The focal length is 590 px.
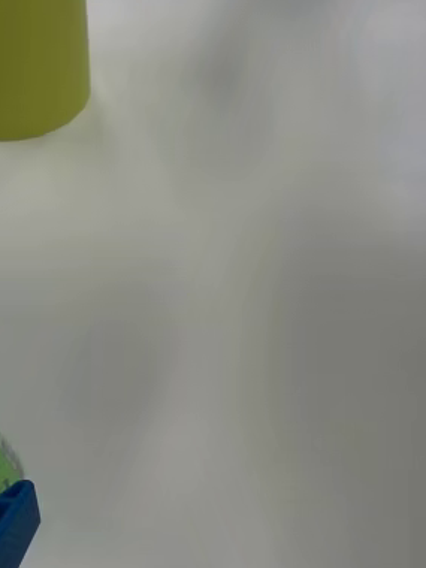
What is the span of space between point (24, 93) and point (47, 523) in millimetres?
373

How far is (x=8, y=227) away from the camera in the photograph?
519mm

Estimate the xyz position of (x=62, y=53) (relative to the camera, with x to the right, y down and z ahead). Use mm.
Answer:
(-132, -203, 546)

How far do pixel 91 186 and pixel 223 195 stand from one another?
4.72 inches

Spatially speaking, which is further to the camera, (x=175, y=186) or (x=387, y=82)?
(x=387, y=82)

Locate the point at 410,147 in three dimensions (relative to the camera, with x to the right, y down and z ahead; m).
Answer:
(0.205, -0.142, 0.607)

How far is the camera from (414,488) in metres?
0.390

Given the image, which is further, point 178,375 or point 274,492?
point 178,375

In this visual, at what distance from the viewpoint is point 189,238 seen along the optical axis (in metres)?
0.519

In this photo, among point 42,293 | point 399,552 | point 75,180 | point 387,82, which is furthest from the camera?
point 387,82

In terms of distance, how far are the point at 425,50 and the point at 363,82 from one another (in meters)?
0.114

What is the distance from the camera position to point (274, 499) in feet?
1.256

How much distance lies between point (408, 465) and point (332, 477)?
0.057 m

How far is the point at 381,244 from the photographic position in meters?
0.524

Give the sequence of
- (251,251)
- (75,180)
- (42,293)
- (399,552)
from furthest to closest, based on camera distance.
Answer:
(75,180) > (251,251) > (42,293) > (399,552)

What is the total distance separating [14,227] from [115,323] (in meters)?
0.134

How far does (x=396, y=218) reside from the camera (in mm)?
544

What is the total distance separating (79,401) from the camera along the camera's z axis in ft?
1.388

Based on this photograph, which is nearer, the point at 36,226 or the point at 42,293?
the point at 42,293

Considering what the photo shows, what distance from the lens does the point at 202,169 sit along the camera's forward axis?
0.572 meters

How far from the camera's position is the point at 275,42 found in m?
0.706

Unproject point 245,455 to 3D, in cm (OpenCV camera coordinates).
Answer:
(2.3, 11.9, 40.1)

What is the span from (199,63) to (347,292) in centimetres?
33.5
